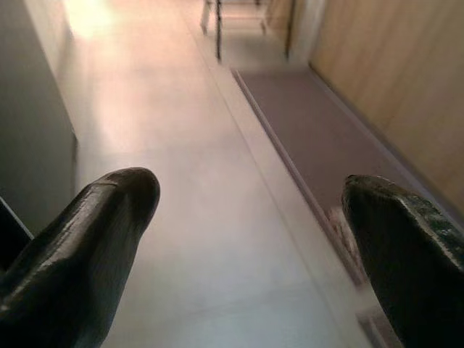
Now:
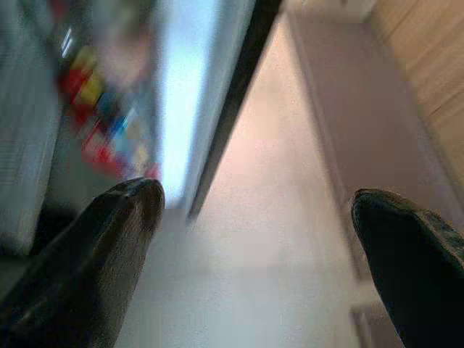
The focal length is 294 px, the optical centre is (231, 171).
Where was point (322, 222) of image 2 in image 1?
[309, 240]
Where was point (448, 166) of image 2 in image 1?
[417, 168]
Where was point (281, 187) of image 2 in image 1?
[264, 216]
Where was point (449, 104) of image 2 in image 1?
[398, 116]
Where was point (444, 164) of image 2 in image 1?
[413, 168]
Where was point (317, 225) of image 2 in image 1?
[306, 244]
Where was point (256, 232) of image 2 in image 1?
[248, 261]
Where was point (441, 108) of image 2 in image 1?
[393, 121]
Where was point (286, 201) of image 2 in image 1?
[271, 227]
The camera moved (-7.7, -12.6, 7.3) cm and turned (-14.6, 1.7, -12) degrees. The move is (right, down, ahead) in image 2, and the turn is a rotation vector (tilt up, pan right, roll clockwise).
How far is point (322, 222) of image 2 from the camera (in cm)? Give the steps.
Same point in image 1: (309, 240)
Lens distortion: small
With the camera's turn undone = (309, 240) rotated by (14.6, -1.7, 12) degrees = (290, 177)
Shift in y = 177 - 222 = -45 px
Pixels from centre = 177 - 171 = 6 px
Depth = (focal length × move down - pixels from centre × move ahead) / shift = (294 × (-12.6) - 6 × 7.3) / (-45) = (-3704.4 - 43.8) / (-45) = -3748.2 / (-45) = 83.3 cm
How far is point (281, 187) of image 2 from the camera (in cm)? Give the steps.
Same point in image 1: (264, 216)
Lens distortion: small
With the camera's turn undone = (264, 216) rotated by (14.6, -1.7, 12) degrees = (253, 146)
Shift in y = 146 - 187 = -41 px
Pixels from centre = 146 - 171 = -25 px
Depth = (focal length × move down - pixels from centre × move ahead) / shift = (294 × (-12.6) - (-25) × 7.3) / (-41) = (-3704.4 - (-182.5)) / (-41) = -3521.9 / (-41) = 85.9 cm
